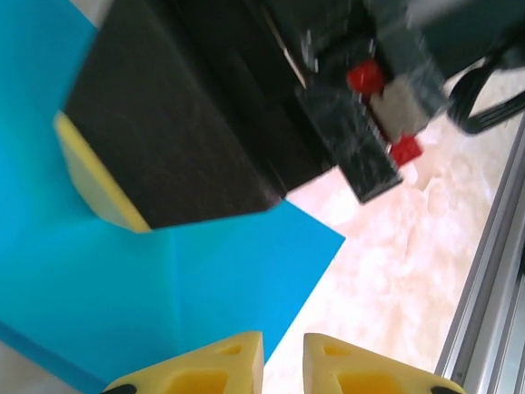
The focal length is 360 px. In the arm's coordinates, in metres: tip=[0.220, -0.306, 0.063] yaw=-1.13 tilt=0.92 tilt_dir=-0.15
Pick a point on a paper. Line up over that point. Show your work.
Paper: pixel (205, 279)
Spot straight below the gripper: (203, 338)
Gap right in the picture ≈ -0.001 m
Gap up in the picture ≈ 0.021 m
Picture right, in the arm's axes = (cos(yaw), sin(yaw)) = (cos(-1.13), sin(-1.13)) = (0.427, -0.904)
Picture up, in the arm's axes = (-sin(yaw), cos(yaw)) = (0.904, 0.427)
Move = gap right × picture right + gap up × picture up = -0.001 × (0.427, -0.904) + 0.021 × (0.904, 0.427) = (0.019, 0.010) m
New position = tip + move = (0.220, -0.306) + (0.019, 0.010) = (0.239, -0.296) m
Length of the move = √(0.019² + 0.010²) = 0.021 m
Already lined up (within 0.02 m)? 0.021 ≥ 0.02, so no
